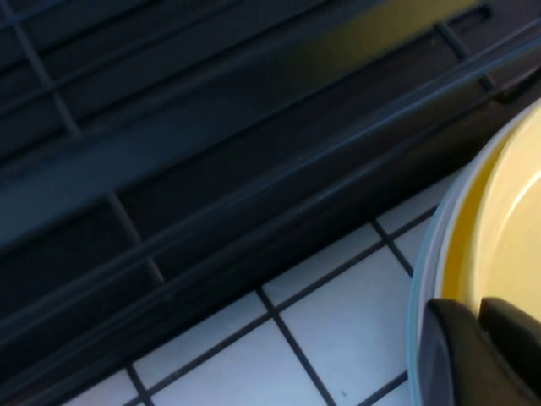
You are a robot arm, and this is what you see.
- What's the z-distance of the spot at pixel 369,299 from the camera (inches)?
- 9.6 in
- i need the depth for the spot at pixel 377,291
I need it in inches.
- 9.7 in
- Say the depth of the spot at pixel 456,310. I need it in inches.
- 4.2 in
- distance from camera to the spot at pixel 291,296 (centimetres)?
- 24.2 cm
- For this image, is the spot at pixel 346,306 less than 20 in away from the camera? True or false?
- true
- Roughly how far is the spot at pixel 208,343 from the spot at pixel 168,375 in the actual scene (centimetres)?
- 2.1 cm
